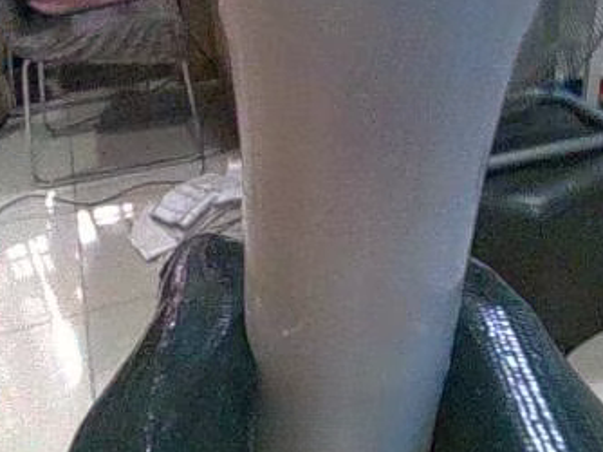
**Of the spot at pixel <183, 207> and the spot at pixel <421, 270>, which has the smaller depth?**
the spot at pixel <421, 270>

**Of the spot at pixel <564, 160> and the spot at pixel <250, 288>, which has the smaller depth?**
the spot at pixel <250, 288>

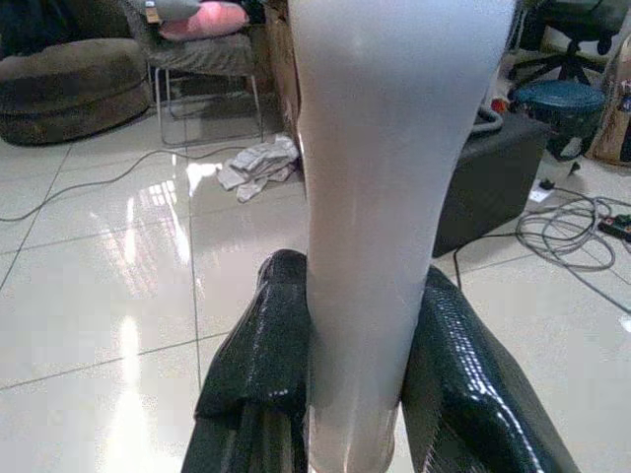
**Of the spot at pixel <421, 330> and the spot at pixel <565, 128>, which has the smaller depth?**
the spot at pixel <421, 330>

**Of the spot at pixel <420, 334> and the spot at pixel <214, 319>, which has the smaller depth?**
the spot at pixel <420, 334>

